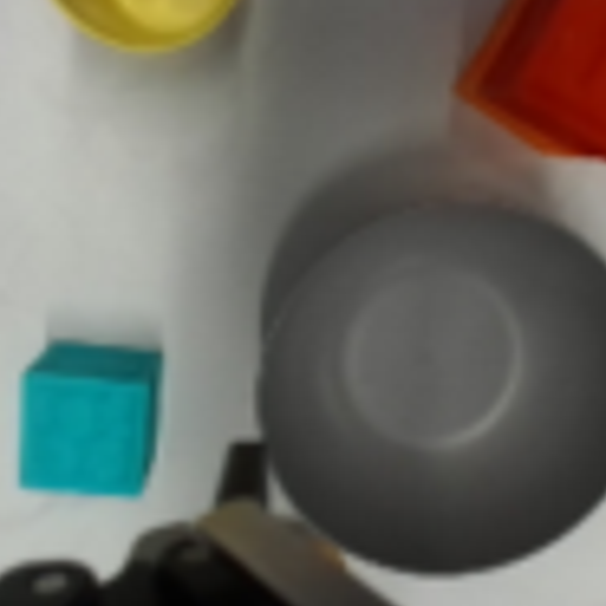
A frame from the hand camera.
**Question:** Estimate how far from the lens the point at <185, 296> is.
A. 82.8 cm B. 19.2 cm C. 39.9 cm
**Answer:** C. 39.9 cm

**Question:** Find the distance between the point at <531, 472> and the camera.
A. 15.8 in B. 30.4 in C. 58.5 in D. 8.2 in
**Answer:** A. 15.8 in

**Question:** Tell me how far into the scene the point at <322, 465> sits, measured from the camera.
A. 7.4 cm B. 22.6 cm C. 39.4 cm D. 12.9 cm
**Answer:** C. 39.4 cm

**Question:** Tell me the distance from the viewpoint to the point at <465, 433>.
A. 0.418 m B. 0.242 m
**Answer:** A. 0.418 m

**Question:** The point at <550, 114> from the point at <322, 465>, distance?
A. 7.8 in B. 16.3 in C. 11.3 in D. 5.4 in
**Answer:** A. 7.8 in

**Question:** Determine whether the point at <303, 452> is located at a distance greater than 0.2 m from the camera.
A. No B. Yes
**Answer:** B. Yes

